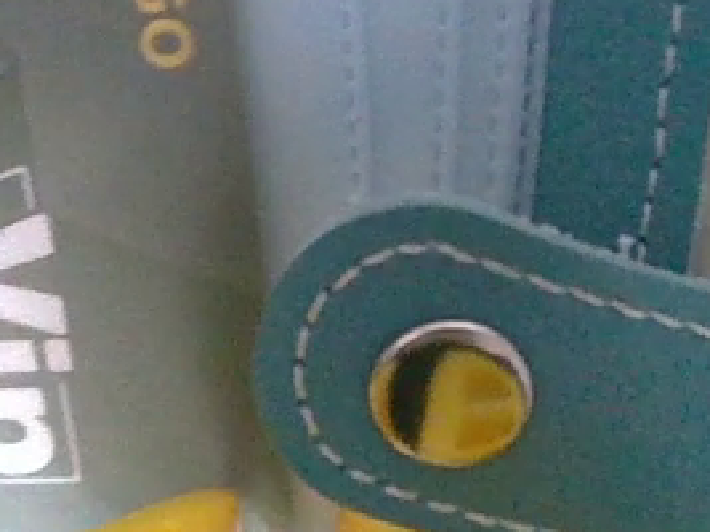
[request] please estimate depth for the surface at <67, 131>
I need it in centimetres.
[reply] The depth is 8.1 cm.
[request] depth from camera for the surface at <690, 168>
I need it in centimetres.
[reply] It's roughly 7.6 cm from the lens.
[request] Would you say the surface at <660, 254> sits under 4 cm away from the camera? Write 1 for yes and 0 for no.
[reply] 0
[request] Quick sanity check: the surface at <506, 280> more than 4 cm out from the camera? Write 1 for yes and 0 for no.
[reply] 1
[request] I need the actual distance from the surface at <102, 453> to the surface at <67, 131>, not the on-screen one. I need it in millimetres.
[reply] It comes to 29 mm.
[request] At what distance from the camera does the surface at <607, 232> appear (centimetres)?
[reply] About 7.9 cm from the camera.
